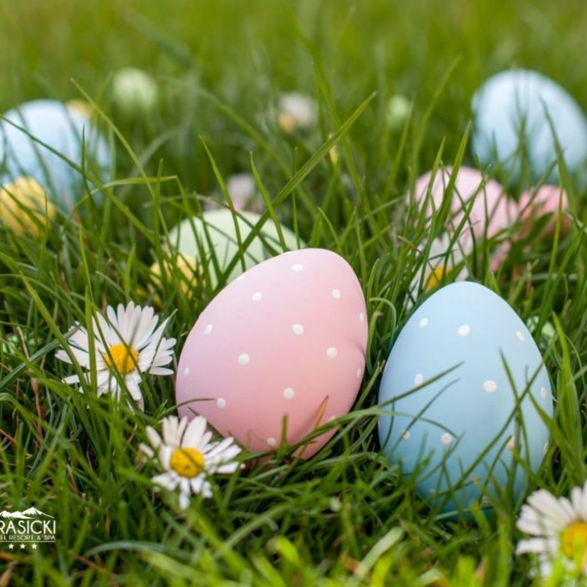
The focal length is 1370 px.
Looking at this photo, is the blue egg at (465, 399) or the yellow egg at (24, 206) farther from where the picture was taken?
The yellow egg
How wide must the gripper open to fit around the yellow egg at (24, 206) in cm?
1.9 centimetres
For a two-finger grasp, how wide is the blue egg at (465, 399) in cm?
4.5 centimetres
